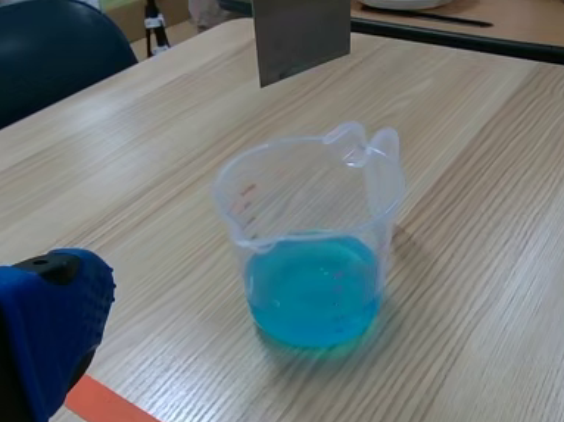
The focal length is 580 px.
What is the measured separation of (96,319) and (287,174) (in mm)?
230

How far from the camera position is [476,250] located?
0.362 meters

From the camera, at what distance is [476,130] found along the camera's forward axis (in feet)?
1.608

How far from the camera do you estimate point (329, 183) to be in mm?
332

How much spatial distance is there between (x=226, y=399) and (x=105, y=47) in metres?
0.523

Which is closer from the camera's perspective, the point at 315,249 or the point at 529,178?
the point at 315,249

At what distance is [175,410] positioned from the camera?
0.927 feet

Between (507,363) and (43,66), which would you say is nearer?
(507,363)

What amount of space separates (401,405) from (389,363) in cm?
2.6

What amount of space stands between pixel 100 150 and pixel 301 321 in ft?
0.988

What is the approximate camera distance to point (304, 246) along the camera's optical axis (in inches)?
10.24

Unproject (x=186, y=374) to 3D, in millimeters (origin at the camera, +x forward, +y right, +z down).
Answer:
(301, -50, 86)

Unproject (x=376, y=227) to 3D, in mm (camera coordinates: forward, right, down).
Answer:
(269, 44, 8)

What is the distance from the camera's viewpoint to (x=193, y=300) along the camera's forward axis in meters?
0.347

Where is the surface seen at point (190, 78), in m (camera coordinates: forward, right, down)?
(0.635, -0.098, -0.141)

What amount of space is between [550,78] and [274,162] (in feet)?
1.229

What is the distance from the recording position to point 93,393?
0.295 m

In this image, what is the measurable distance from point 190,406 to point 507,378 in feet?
0.520

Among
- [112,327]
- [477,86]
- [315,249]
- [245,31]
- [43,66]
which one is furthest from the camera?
[245,31]

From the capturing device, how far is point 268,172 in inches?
12.67

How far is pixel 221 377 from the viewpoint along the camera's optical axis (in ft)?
0.977

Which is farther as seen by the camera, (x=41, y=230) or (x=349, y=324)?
(x=41, y=230)

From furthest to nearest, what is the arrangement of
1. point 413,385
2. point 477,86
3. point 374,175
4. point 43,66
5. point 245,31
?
1. point 245,31
2. point 43,66
3. point 477,86
4. point 374,175
5. point 413,385
